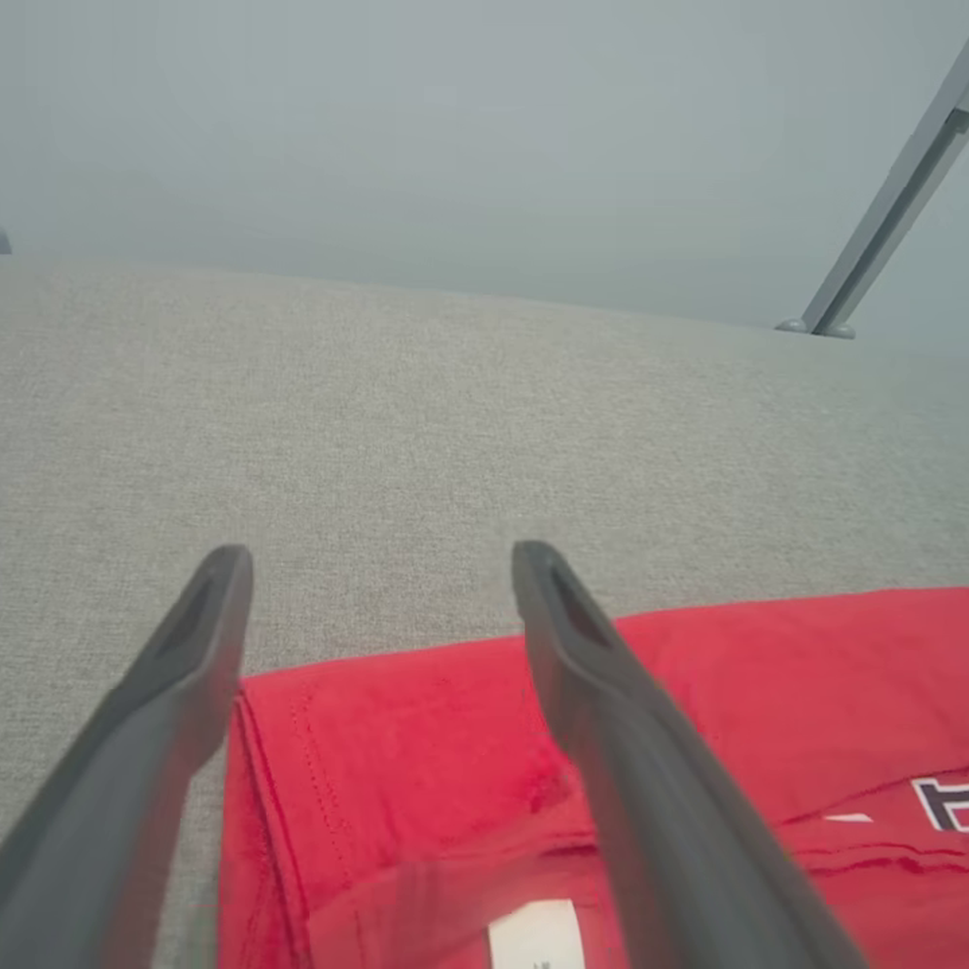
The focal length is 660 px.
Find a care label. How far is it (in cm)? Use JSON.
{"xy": [537, 934], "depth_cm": 18.0}
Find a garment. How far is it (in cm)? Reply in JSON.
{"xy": [744, 700], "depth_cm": 23.6}
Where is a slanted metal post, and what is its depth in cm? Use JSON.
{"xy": [922, 163], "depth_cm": 68.3}
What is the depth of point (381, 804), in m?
0.196
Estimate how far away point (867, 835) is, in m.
0.212
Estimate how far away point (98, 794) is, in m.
0.063
